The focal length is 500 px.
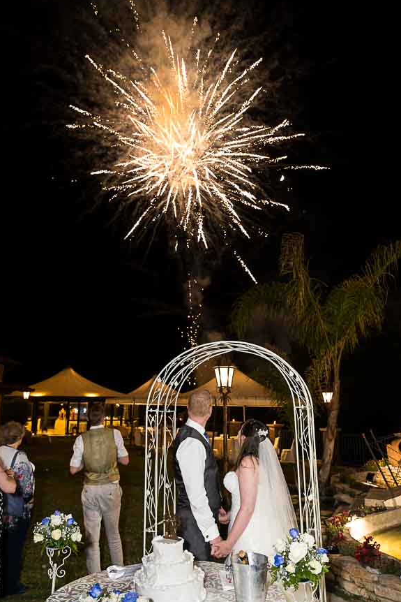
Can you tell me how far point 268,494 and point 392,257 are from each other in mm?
7957

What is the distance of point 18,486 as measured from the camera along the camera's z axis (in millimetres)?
5765

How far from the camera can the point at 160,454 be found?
18604 mm

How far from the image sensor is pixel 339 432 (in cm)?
1775

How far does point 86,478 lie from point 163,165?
8.96m

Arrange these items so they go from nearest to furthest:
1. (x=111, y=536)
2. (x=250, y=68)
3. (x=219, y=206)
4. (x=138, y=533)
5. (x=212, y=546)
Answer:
(x=212, y=546), (x=111, y=536), (x=138, y=533), (x=250, y=68), (x=219, y=206)

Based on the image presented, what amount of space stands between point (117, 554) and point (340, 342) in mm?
6859

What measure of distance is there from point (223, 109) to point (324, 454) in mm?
8291

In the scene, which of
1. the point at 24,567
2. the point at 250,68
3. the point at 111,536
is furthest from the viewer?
the point at 250,68

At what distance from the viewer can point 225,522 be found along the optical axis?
4455 millimetres

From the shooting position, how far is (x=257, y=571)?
293cm

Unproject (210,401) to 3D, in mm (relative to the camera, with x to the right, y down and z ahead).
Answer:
(87, 884, 4355)

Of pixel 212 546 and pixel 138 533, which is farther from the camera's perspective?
pixel 138 533

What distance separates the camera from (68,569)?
6398 millimetres

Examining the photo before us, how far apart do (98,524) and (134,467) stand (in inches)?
439

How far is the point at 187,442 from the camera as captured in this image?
164 inches

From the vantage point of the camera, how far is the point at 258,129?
1195cm

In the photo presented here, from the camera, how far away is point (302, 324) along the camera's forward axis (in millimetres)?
11012

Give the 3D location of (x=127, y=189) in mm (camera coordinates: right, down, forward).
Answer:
(-2017, -3063, 13837)

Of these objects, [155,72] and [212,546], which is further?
[155,72]

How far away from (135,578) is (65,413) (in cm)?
2777

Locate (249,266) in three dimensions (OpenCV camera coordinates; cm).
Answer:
(239, -168, 2426)

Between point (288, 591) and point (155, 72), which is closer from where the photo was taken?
point (288, 591)
